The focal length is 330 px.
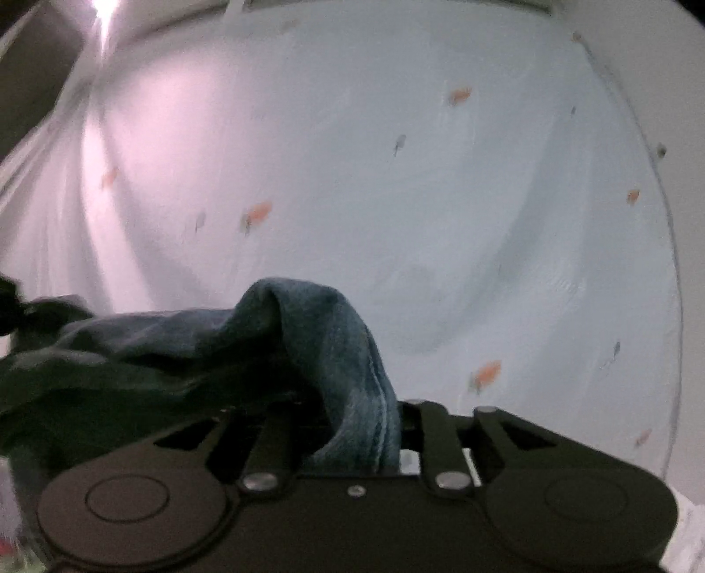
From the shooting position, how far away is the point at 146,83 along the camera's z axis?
63.1 centimetres

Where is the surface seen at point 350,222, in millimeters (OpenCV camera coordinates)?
(-17, -139, 536)

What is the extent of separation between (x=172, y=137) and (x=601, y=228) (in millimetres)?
968

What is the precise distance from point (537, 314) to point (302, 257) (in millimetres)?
419

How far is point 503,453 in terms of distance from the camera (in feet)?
0.209

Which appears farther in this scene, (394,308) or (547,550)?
(394,308)

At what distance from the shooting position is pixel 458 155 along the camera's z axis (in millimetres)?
544

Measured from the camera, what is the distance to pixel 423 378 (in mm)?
503

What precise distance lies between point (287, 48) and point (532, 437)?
2.884 feet

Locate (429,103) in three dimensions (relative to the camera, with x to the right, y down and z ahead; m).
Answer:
(0.139, -0.405, 0.560)

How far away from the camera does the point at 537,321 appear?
0.521 metres

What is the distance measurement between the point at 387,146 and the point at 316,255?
243mm

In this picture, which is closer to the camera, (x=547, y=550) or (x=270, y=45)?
(x=547, y=550)

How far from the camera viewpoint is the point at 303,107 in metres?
0.575

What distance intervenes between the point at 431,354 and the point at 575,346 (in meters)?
0.297

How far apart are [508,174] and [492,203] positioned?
7.8cm

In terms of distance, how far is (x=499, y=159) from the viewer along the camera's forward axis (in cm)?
54.3

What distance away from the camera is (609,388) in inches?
20.69

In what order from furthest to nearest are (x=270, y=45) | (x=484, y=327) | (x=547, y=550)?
1. (x=270, y=45)
2. (x=484, y=327)
3. (x=547, y=550)

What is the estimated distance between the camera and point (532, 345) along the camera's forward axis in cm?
51.8

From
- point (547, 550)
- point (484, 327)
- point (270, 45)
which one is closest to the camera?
point (547, 550)

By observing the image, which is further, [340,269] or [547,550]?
[340,269]

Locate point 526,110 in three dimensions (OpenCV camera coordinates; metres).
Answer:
(0.364, -0.427, 0.560)
